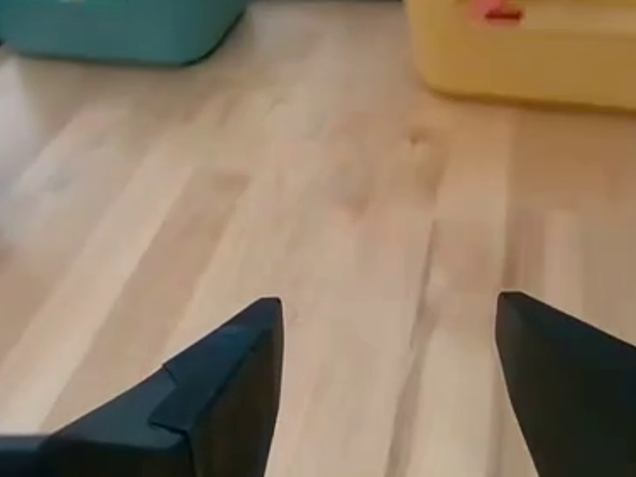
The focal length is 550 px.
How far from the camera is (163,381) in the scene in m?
0.071

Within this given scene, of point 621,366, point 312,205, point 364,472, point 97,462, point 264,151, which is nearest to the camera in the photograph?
point 97,462

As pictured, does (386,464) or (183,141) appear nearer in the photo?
(386,464)

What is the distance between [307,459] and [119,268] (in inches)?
7.19

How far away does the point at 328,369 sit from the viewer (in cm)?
30.5

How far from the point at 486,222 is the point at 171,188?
0.230 meters

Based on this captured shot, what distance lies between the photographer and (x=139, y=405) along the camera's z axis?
65 mm

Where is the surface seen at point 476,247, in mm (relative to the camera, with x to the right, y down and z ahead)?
(102, 6, 350)

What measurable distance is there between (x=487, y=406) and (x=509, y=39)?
26.0 cm

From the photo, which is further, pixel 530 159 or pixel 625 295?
pixel 530 159

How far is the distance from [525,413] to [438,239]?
0.272m

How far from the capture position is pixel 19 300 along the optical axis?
35.9cm

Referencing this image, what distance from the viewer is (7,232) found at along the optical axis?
402 mm

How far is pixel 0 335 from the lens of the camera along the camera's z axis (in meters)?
0.342

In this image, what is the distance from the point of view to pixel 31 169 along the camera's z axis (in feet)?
1.467

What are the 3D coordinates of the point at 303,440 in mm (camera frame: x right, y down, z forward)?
(-7, 103, 281)

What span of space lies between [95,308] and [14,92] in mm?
297

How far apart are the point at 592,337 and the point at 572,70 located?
1.217 ft

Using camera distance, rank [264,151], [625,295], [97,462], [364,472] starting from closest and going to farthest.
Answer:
[97,462], [364,472], [625,295], [264,151]

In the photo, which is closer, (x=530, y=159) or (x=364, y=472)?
(x=364, y=472)

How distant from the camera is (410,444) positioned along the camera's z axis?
27.4 centimetres

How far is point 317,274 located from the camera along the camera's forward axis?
13.71 inches

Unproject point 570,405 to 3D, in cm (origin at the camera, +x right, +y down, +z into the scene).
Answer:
(3.5, 2.3, 7.6)
